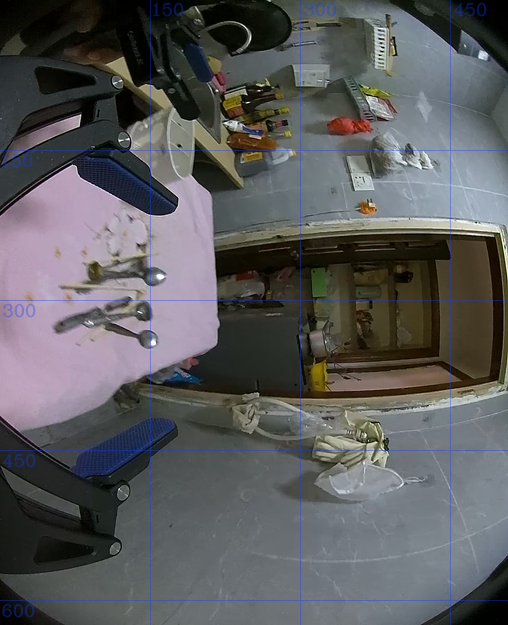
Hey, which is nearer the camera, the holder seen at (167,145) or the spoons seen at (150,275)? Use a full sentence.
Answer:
Of the holder seen at (167,145) and the spoons seen at (150,275), the shallower in depth is the holder.
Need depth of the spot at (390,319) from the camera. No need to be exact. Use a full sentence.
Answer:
Along the camera's viewing axis, the spot at (390,319) is 75 inches out.
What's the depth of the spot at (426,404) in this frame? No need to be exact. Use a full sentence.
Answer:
The scene depth at the spot at (426,404) is 28 inches.
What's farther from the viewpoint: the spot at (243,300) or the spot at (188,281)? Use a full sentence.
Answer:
From the camera's viewpoint, the farther of the spot at (243,300) and the spot at (188,281) is the spot at (243,300).
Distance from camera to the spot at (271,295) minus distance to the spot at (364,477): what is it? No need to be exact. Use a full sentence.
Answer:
The extra depth of the spot at (271,295) over the spot at (364,477) is 66 inches.
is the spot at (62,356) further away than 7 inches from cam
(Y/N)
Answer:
Y
